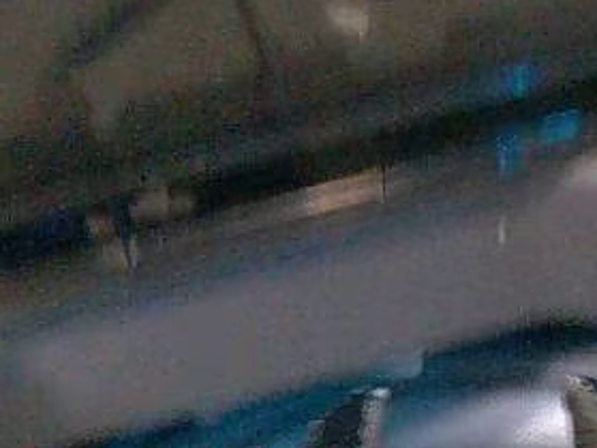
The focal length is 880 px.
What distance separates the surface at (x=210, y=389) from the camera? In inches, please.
about 13.4 in
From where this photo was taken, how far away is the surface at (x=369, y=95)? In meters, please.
about 0.315 m
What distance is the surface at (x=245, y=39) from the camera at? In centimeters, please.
about 30.6 cm
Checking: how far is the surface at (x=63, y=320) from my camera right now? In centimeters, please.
about 31.7 cm
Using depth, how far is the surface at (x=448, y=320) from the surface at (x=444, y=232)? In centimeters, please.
about 4.0 cm
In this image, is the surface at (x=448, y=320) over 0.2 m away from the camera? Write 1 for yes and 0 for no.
1
